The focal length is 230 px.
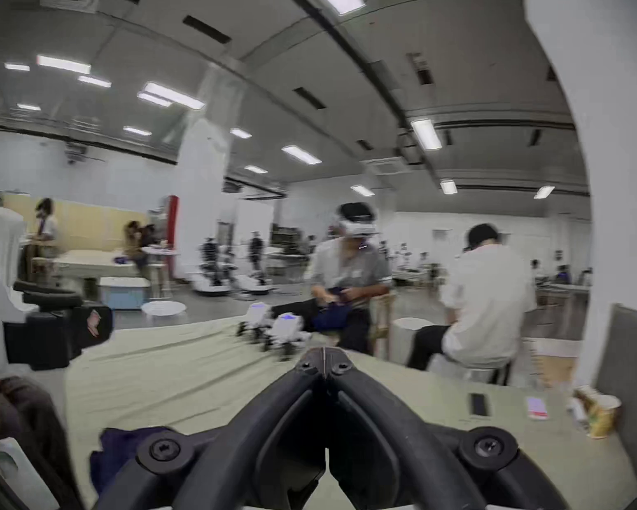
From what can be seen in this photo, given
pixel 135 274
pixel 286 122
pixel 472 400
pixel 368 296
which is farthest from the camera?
pixel 286 122

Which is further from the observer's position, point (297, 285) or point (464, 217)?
point (464, 217)

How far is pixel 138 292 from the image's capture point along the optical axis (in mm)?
2252

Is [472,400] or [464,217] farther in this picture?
[464,217]

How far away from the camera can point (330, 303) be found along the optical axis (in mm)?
1440

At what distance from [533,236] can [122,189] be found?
47.569 feet

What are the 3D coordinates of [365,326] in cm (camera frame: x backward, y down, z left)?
(-134.7, 43.1, -28.2)

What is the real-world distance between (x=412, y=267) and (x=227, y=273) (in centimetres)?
678.3

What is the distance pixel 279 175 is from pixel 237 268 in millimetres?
7935

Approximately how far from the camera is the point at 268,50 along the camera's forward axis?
3.784 m

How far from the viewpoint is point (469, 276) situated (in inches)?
37.33

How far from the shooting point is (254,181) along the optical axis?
10311 millimetres

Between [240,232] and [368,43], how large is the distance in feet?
16.918

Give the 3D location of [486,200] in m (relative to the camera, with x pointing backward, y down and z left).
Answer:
(-6.922, -1.942, -6.084)

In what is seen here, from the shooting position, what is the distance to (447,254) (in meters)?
7.658

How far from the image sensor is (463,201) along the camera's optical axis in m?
7.392

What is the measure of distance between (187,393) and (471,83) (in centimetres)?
697.4

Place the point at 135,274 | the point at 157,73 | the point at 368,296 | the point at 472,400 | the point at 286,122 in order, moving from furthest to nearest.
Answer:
1. the point at 286,122
2. the point at 157,73
3. the point at 135,274
4. the point at 368,296
5. the point at 472,400

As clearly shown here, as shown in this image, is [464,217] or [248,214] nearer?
[248,214]

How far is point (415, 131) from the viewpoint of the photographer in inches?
169.64

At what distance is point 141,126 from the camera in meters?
5.961

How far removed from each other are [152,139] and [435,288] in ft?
38.372

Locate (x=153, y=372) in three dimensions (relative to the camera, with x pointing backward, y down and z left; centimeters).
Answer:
(-61.4, 40.8, 56.9)
